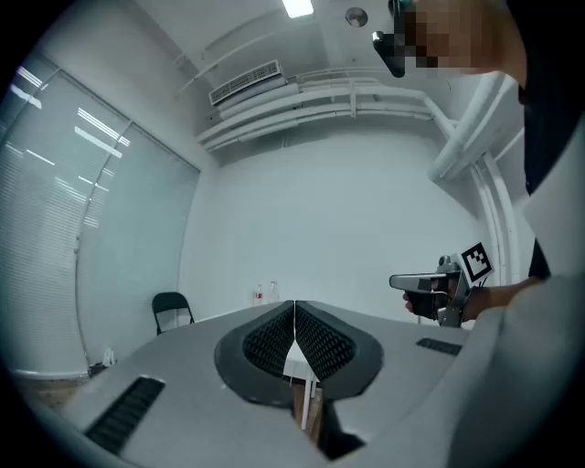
### Depth reading at the point at column 235, row 234, in m? Digits only.
1.51

### Where along the depth axis is the point at column 169, row 236, counting from the camera, in m? Digits only.
1.25

### The point at column 303, row 210 is how far from the camera, in m? Digits only.
1.35

### Please identify which of the point at column 244, row 263 and the point at column 337, row 229 is nearest the camera.
point at column 337, row 229

### Let me know the depth of the point at column 311, row 179. [m] Digits only.
1.42

### Could you estimate how far the point at column 324, row 161 is from the camera, in m? Digits only.
1.44

### Please determine how far apart the point at column 235, row 234 and the point at column 324, row 161 are. [m] Digits only.
1.31

